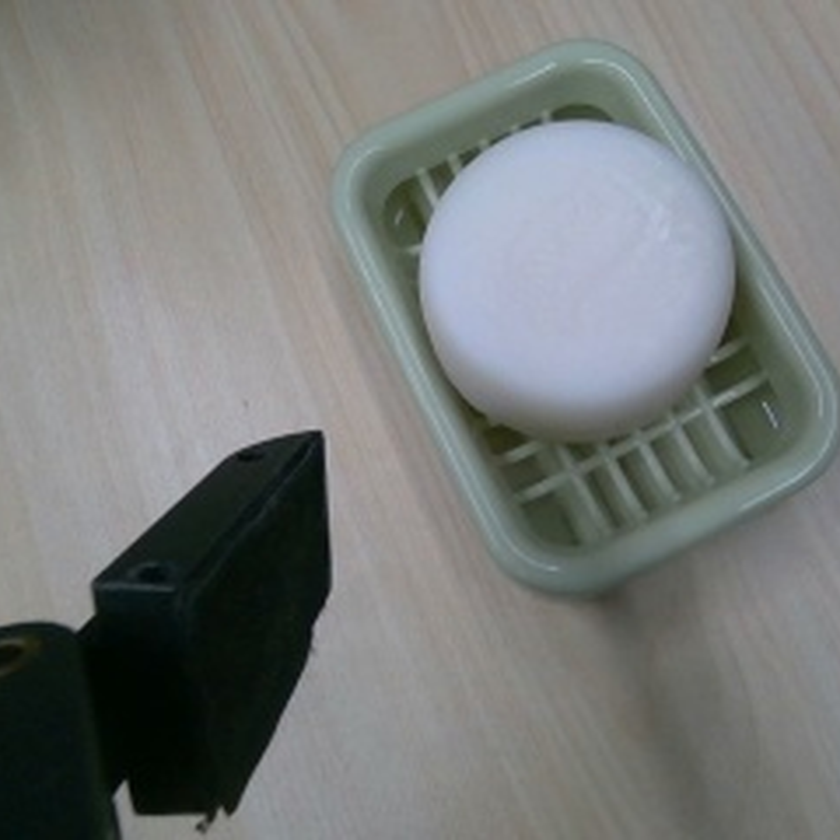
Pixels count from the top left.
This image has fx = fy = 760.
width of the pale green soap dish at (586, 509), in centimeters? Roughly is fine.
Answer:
~8 centimeters
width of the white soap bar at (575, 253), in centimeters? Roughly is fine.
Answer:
~6 centimeters
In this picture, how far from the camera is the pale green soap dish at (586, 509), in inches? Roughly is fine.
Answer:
~7 inches
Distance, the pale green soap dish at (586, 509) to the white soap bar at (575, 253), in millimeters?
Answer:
~59 millimeters
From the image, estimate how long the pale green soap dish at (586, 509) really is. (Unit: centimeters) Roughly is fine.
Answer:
~12 centimeters
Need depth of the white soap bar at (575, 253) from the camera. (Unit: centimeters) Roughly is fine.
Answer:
~15 centimeters
